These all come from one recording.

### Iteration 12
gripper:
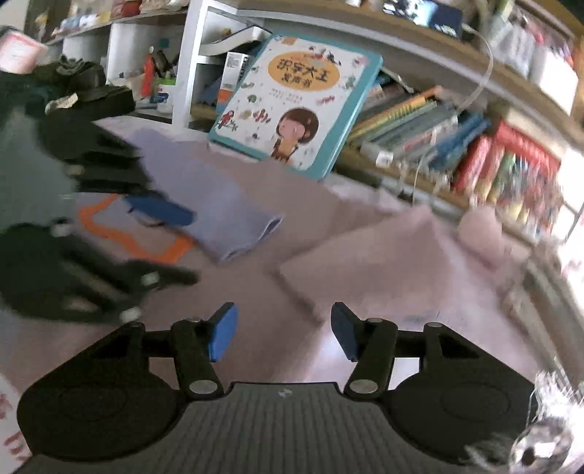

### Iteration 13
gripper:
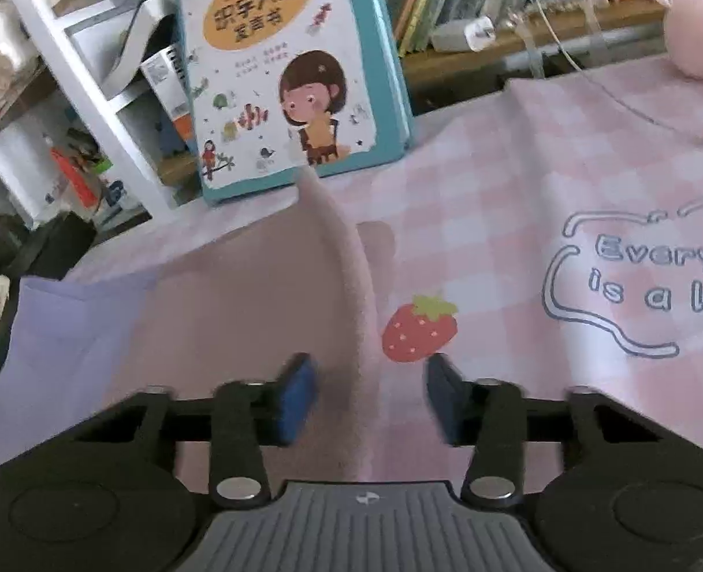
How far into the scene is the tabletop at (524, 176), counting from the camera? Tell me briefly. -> Estimated at 9.7 inches.
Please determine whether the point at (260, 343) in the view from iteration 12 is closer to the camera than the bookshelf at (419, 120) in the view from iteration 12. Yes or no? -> Yes
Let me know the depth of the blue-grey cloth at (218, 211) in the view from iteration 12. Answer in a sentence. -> I'd estimate 10.7 inches.
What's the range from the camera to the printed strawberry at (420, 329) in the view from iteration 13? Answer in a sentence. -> I'd estimate 8.0 inches.
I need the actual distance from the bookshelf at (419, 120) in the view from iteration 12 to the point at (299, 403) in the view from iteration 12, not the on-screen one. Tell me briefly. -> Around 22.3 inches.
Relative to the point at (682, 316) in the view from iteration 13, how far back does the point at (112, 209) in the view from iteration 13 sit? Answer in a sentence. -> That's about 21.5 inches.
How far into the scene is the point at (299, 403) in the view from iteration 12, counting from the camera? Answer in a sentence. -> The camera is 2.0 inches from the point at (299, 403) in the view from iteration 12.
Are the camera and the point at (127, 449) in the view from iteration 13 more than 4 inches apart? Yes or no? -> No
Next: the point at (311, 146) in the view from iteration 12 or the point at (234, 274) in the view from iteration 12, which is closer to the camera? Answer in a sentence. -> The point at (234, 274) in the view from iteration 12 sits closer.
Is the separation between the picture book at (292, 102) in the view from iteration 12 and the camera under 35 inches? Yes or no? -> Yes
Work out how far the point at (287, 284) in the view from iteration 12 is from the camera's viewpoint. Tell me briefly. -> Depth: 8.7 inches.
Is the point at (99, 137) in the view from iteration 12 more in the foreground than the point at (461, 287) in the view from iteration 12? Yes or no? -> Yes
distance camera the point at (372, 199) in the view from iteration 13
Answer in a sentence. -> I'd estimate 12.3 inches.
